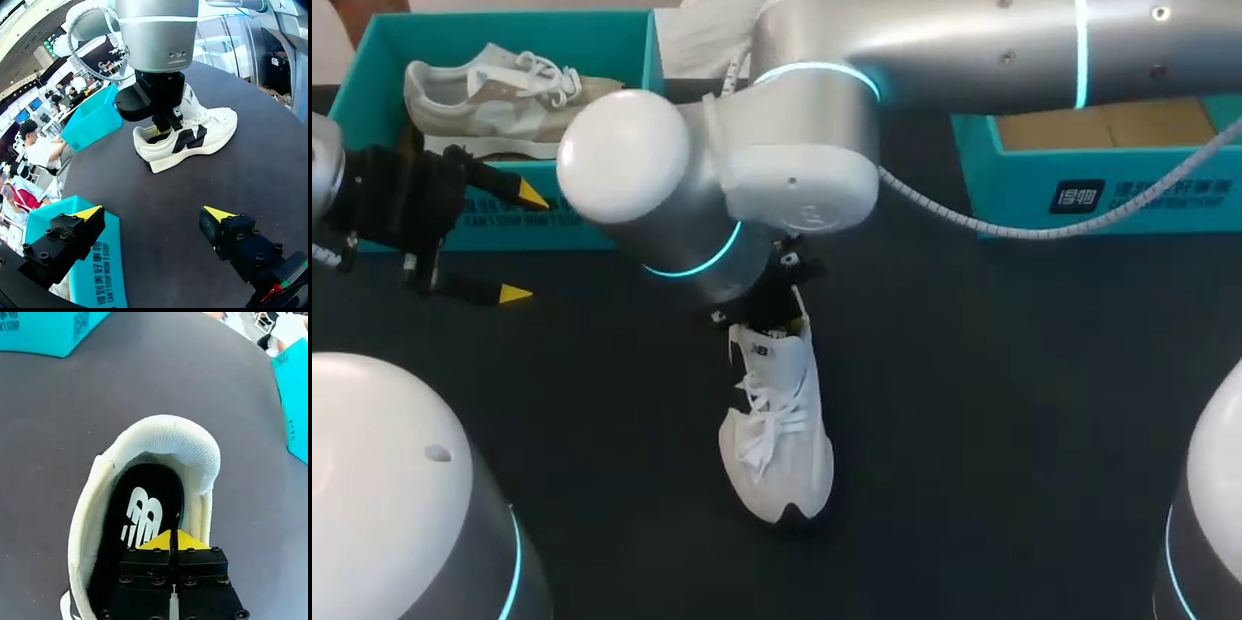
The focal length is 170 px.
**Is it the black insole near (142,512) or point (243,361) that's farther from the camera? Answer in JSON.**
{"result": "point (243,361)"}

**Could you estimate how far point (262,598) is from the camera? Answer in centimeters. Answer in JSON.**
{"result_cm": 18.6}

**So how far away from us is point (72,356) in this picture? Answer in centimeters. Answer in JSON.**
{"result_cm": 18.3}

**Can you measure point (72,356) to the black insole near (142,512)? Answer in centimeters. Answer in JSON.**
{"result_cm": 21.9}

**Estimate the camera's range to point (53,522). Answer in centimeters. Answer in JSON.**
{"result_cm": 14.3}

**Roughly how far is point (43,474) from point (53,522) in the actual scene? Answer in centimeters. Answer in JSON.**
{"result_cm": 4.8}

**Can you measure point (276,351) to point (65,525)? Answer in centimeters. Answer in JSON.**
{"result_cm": 157.3}

